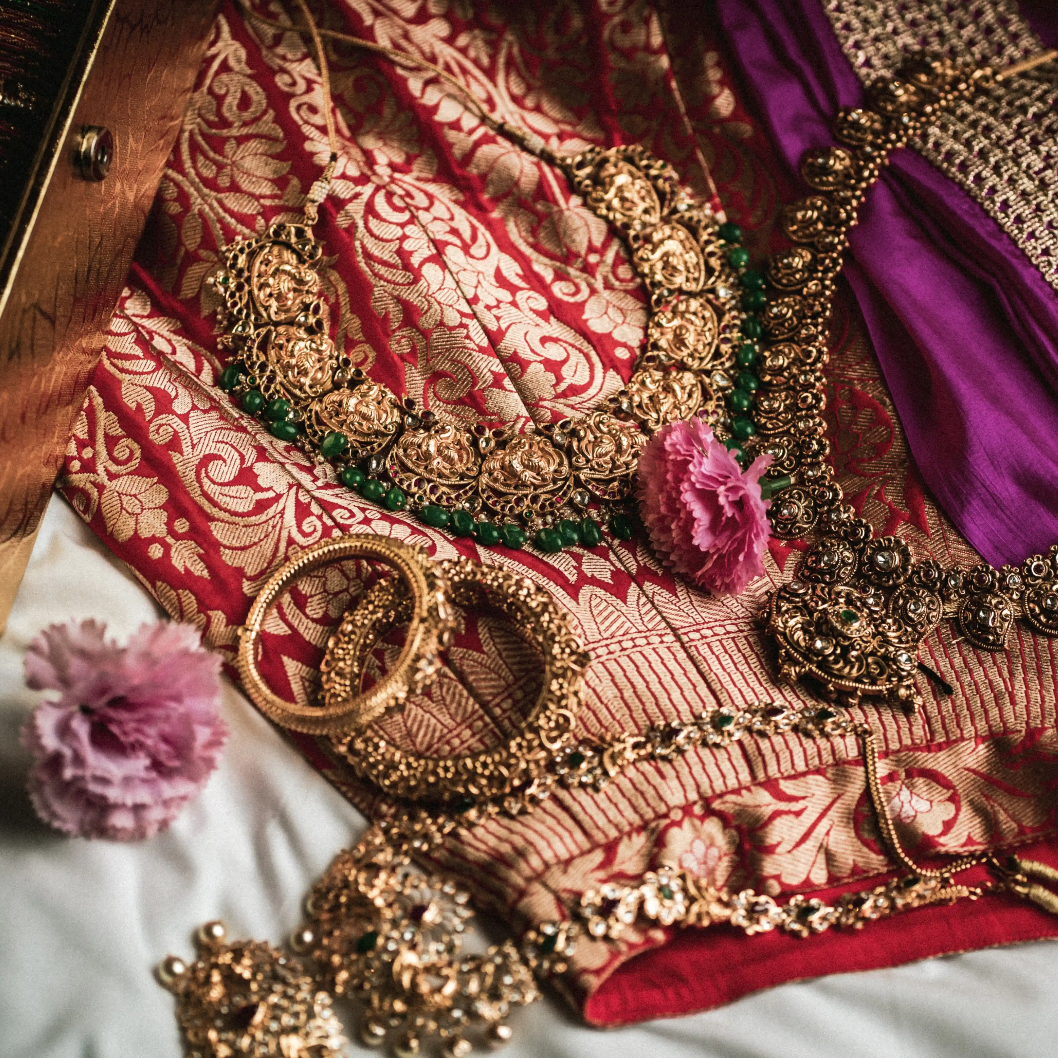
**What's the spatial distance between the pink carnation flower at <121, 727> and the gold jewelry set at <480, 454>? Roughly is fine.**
My estimate is 16 centimeters.

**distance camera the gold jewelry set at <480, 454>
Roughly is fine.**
Around 48 centimeters.

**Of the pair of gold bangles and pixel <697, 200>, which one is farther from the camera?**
It would be pixel <697, 200>.

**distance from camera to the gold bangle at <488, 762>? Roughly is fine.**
It's about 41 centimeters away.

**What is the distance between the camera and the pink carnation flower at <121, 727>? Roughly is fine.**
I'd say 37 centimeters.

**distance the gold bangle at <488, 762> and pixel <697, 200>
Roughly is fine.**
About 26 centimeters, straight-line.

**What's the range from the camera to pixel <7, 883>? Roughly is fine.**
About 39 centimeters.

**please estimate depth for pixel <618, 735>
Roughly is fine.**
Pixel <618, 735> sits about 43 centimeters away.

